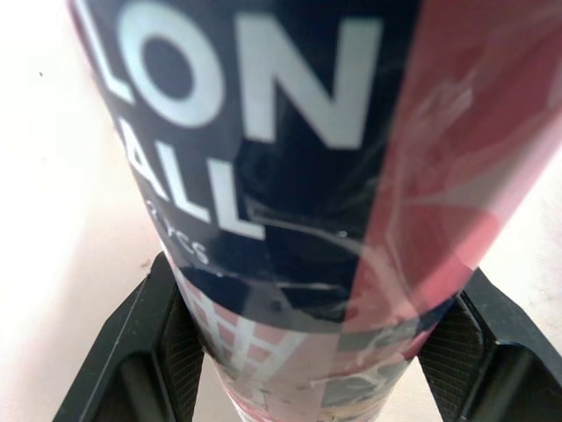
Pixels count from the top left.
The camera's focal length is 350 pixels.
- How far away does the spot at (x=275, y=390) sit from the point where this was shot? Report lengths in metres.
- Depth: 0.065 m.
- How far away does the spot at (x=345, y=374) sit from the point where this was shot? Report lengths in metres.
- Depth: 0.061 m.
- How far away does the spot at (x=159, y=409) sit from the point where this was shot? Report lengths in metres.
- Depth: 0.064 m.
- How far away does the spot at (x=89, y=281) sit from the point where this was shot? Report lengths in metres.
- Depth: 0.130 m.
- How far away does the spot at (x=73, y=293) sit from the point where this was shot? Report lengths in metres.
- Depth: 0.130 m.
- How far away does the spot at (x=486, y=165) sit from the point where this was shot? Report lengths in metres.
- Depth: 0.044 m.
